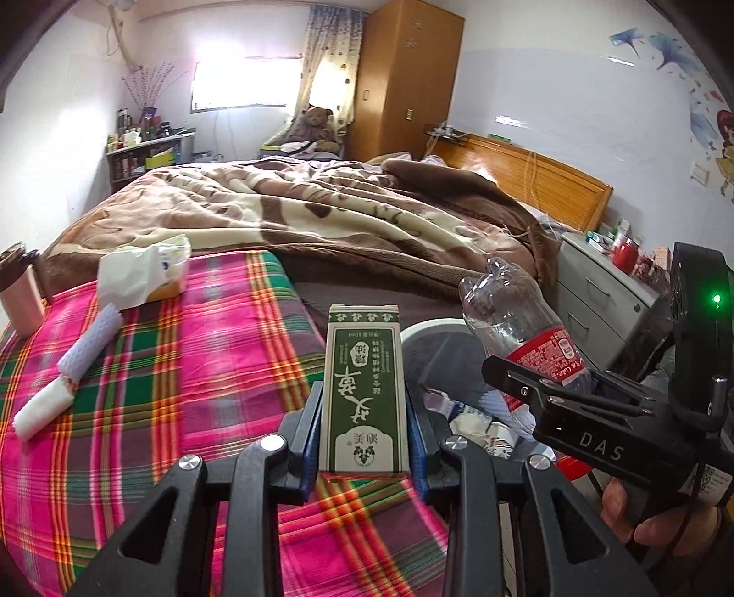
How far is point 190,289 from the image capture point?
0.34 metres

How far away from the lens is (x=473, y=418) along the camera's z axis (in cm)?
32.8

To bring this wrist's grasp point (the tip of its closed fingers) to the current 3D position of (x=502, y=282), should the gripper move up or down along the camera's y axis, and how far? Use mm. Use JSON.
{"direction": "up", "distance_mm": 57}

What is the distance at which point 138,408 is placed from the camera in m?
0.20

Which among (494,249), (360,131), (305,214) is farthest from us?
(360,131)

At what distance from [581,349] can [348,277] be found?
2.670 ft

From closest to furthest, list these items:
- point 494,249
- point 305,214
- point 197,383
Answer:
point 197,383
point 305,214
point 494,249

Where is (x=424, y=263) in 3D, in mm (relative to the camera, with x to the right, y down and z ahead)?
(134, -118, 606)

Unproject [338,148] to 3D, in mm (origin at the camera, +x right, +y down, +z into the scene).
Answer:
(-218, -1516, 2210)

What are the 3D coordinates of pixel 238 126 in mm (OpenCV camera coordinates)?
(-1117, -1718, 1936)

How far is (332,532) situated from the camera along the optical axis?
6.14 inches

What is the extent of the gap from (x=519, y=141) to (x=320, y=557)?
6.234 ft

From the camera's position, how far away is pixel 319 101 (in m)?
1.97

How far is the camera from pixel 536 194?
1.14 m

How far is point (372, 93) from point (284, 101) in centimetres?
84.8

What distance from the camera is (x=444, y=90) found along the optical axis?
5.234ft

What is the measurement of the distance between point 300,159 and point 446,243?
5.678 feet

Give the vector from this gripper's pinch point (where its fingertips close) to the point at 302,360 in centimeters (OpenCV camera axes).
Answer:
(-6.1, 0.9, 15.0)

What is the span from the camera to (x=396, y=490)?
0.19 m

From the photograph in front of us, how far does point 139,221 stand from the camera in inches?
23.91

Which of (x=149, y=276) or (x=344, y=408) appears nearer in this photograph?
(x=344, y=408)

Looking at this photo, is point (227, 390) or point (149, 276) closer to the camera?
point (227, 390)

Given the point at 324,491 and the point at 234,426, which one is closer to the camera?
the point at 324,491

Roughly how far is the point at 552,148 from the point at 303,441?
5.660 ft

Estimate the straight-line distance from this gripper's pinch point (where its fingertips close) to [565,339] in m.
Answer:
0.12

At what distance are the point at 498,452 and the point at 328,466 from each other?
0.989 feet

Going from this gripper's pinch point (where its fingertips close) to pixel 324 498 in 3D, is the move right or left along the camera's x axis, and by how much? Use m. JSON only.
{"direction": "left", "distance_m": 0.028}
